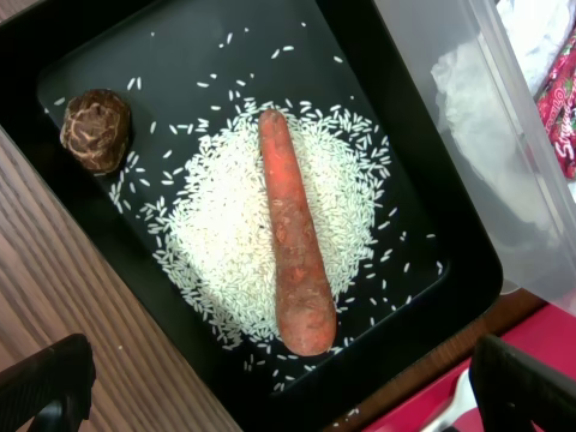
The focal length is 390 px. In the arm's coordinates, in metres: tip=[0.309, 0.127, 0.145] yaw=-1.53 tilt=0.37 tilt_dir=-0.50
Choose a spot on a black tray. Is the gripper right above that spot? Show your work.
Black tray: at (75, 46)
Going straight down, the gripper lands at: (236, 238)
Offset right in the picture ≈ -0.086 m
Offset up in the picture ≈ 0.108 m
Picture right, in the arm's axes = (cos(yaw), sin(yaw)) = (cos(-1.53), sin(-1.53)) = (0.041, -0.999)
Picture up, in the arm's axes = (-sin(yaw), cos(yaw)) = (0.999, 0.041)
Move = offset right × picture right + offset up × picture up = -0.086 × (0.041, -0.999) + 0.108 × (0.999, 0.041) = (0.104, 0.090) m
New position = tip + move = (0.309, 0.127) + (0.104, 0.090) = (0.413, 0.217) m
Distance to move = √(0.104² + 0.090²) = 0.138 m
Lined up (within 0.02 m)? 0.138 ≥ 0.02, so no
